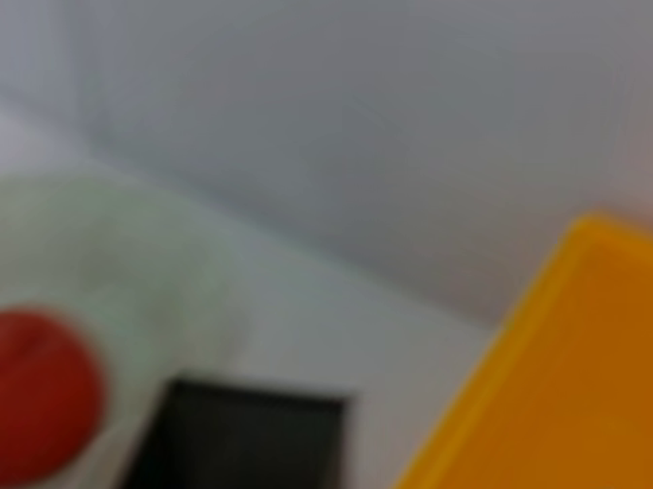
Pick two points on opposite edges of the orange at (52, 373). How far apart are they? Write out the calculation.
True span ≈ 7.2 cm
Edge pixels: (52, 318), (52, 474)
Apparent span = 474 - 318 = 156 px
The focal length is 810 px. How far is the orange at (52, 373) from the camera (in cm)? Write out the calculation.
Distance = focal length × true span / apparent span = 810 × 7.2 / 156 = 37.4 cm
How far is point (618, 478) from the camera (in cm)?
40.8
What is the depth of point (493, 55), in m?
0.396
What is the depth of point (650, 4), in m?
0.346
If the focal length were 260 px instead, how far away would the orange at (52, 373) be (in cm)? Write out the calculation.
Distance = focal length × true span / apparent span = 260 × 7.2 / 156 = 12.0 cm
